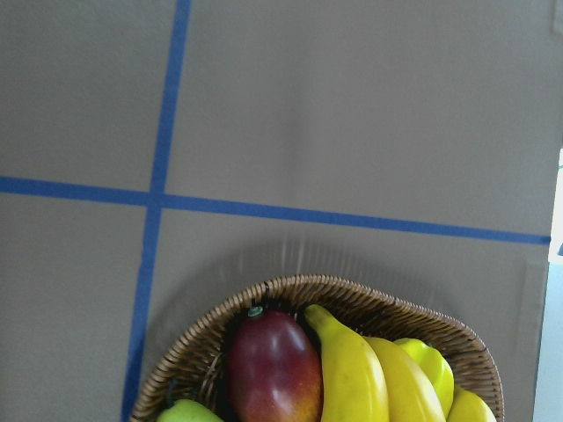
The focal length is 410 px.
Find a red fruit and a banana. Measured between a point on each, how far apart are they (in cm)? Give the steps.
Red fruit: at (274, 375), depth ≈ 25.0 cm
Banana: at (354, 389), depth ≈ 24.3 cm
Gap in the image plane ≈ 4.8 cm
Depth gap = 25.0 - 24.3 = 0.7 cm
Straight-line distance = √(gap in the image plane² + depth gap²) = √(4.8² + 0.7²) = 4.9 cm
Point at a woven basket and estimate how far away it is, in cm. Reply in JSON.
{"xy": [192, 362], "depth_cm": 26.7}
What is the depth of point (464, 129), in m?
0.373
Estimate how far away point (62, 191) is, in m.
0.256
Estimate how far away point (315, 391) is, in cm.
25.7
